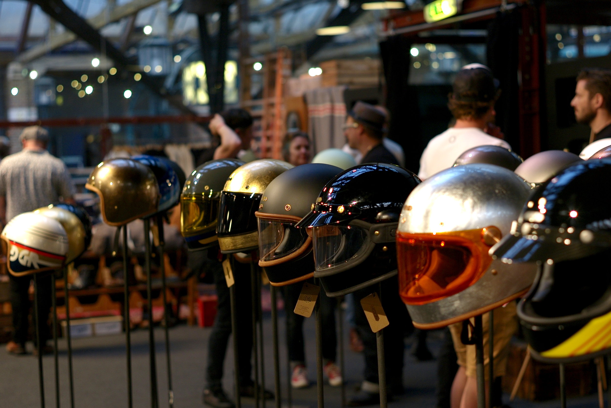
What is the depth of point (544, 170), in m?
1.827
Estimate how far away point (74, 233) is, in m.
2.850
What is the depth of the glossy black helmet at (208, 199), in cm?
237.5
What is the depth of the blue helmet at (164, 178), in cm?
289.1
